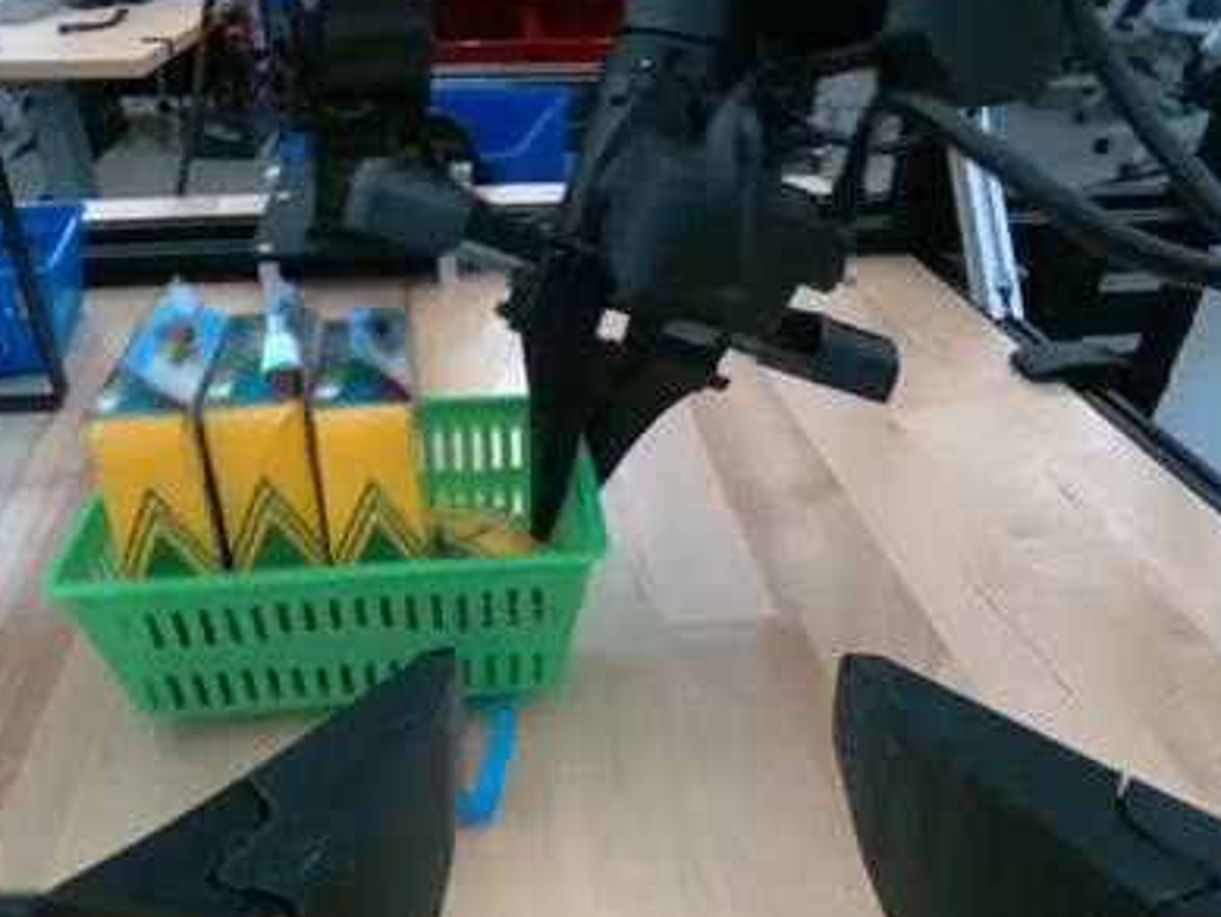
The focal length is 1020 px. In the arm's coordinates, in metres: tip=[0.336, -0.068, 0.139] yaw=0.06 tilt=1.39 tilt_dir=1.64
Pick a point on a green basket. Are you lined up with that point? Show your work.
Green basket: at (274, 642)
Spot straight below the gripper: below the image
Gap right in the image ≈ -0.095 m
Gap up in the image ≈ 0.145 m
Image right, in the arm's axes = (cos(yaw), sin(yaw)) = (cos(0.06), sin(0.06)) = (0.998, 0.060)
Image up, in the arm's axes = (-sin(yaw), cos(yaw)) = (-0.060, 0.998)
Move = gap right · image right + gap up · image up = -0.095 · (0.998, 0.060) + 0.145 · (-0.060, 0.998) = (-0.104, 0.139) m
New position = tip + move = (0.336, -0.068) + (-0.104, 0.139) = (0.232, 0.071) m
Distance to move = √((-0.104)² + 0.139²) = 0.174 m
Lined up (within 0.02 m)? 0.174 ≥ 0.02, so no
